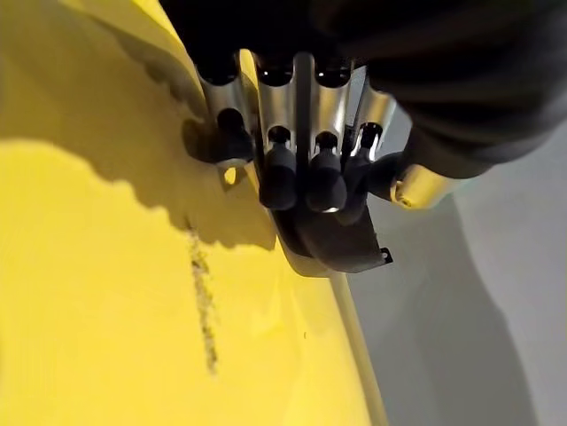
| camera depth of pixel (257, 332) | 4.0 in. |
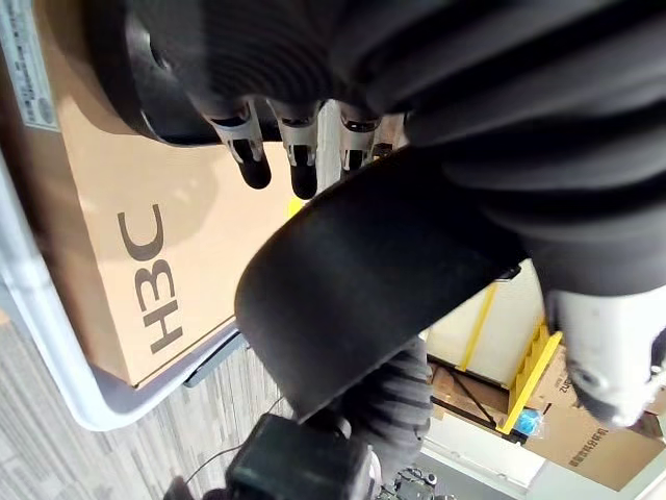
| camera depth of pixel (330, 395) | 4.5 in. |
